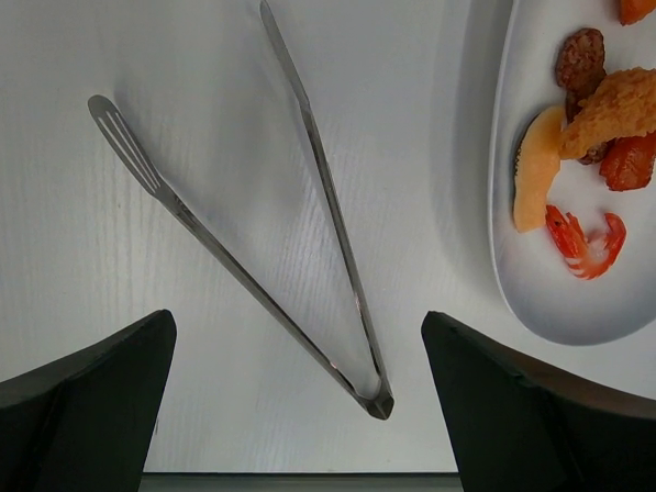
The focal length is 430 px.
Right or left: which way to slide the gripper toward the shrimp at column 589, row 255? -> right
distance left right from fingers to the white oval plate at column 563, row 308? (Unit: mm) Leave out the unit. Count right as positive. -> +185
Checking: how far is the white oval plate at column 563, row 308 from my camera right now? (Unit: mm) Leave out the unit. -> 305
